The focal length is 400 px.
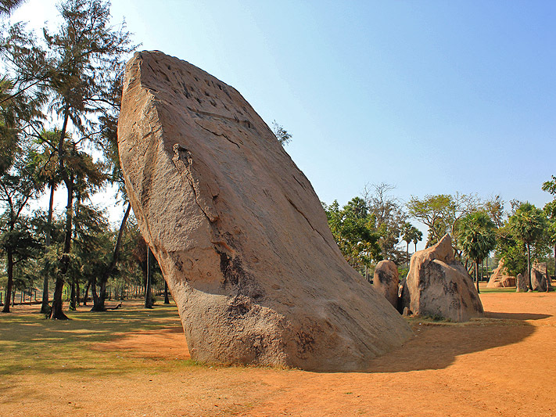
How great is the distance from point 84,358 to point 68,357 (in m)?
0.41

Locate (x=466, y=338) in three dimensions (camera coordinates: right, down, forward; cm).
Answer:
(423, 292, 899)

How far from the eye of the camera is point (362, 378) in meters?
5.74

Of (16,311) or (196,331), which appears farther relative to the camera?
(16,311)

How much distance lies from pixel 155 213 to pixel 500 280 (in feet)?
159

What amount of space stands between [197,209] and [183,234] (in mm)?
523

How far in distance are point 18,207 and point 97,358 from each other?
23314 millimetres

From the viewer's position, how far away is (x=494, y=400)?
15.2 feet

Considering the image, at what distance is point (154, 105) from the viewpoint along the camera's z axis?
798 cm

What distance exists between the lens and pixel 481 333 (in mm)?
9550

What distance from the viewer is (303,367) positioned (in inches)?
245

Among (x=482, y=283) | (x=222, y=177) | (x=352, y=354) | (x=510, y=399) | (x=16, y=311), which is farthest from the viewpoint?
(x=482, y=283)

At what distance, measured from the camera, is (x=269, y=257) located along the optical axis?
286 inches

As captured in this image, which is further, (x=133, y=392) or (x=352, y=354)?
(x=352, y=354)

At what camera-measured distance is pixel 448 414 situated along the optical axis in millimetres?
4153

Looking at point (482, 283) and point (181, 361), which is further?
point (482, 283)

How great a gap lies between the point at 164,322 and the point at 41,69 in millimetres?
10413

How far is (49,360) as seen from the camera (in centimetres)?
746

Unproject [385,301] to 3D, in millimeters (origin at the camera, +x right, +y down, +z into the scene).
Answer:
(2796, 2413, 10364)

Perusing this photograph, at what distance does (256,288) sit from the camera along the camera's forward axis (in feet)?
22.1

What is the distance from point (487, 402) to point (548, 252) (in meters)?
49.8

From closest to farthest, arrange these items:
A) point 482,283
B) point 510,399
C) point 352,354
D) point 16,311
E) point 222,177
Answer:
point 510,399, point 352,354, point 222,177, point 16,311, point 482,283

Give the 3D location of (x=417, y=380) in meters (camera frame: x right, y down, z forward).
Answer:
(1.93, 2.37, 5.51)
